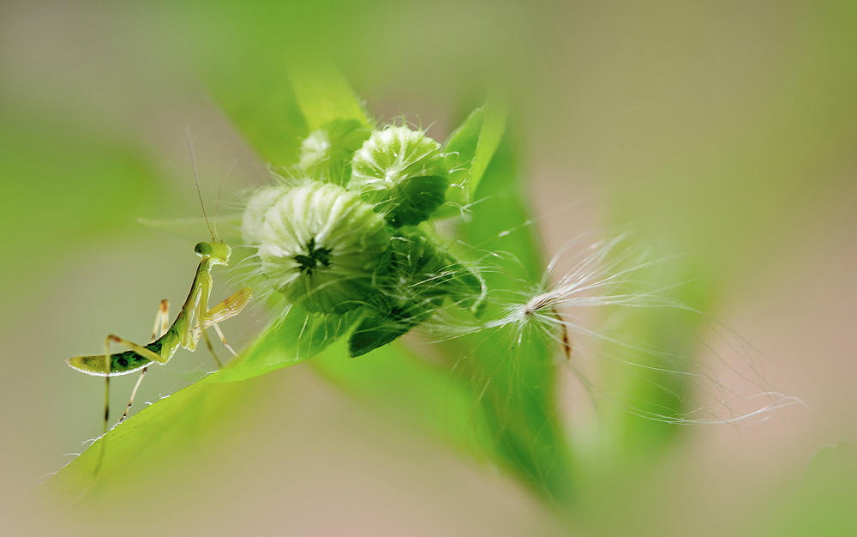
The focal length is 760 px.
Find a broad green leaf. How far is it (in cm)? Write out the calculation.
Pixel: (194, 402)
Edge pixels: (56, 487), (354, 315)
Apparent size = sqrt((354 - 56)^2 + (487 - 315)^2) = 344 px
True size ≈ 1.9 cm
Distance from the camera = focal length * true size / apparent size = 760 * 1.9 / 344 = 4.2 cm
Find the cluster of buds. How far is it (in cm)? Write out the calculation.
Pixel: (361, 231)
Edge pixels: (302, 143), (422, 320)
Apparent size = sqrt((422 - 302)^2 + (320 - 143)^2) = 214 px
True size ≈ 1.1 cm
Distance from the camera = focal length * true size / apparent size = 760 * 1.1 / 214 = 3.9 cm
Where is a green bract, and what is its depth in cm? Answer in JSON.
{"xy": [413, 292], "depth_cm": 4.0}
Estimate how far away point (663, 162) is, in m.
0.06
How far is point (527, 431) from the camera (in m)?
0.05
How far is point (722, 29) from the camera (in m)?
0.06
